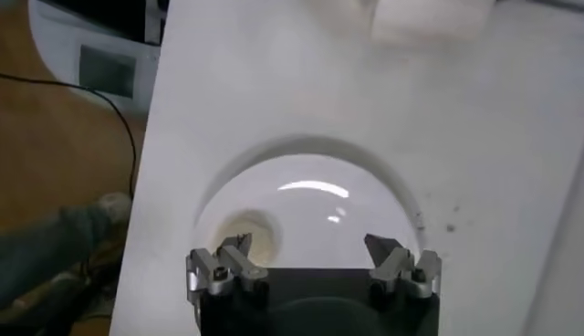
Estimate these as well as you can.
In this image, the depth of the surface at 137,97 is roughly 917 mm.
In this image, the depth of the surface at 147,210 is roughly 413 mm.
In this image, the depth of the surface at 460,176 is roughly 416 mm.
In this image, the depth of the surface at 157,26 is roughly 859 mm.
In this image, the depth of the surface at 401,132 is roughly 409 mm.
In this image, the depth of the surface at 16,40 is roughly 1085 mm.
